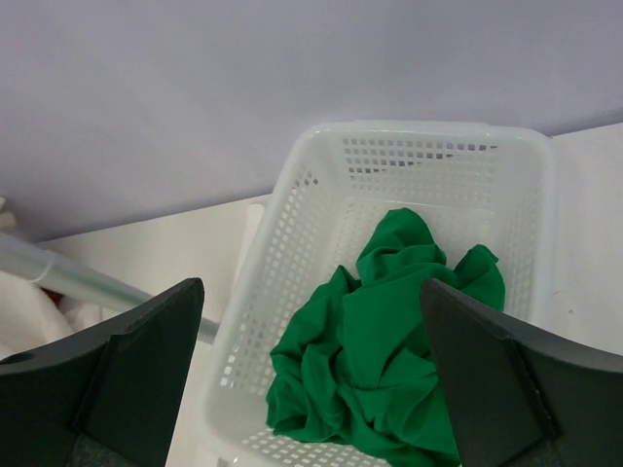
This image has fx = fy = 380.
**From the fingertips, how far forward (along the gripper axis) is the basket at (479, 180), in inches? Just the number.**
9.1

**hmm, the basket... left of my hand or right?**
right

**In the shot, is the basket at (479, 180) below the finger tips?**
no

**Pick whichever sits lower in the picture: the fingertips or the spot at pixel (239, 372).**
the spot at pixel (239, 372)

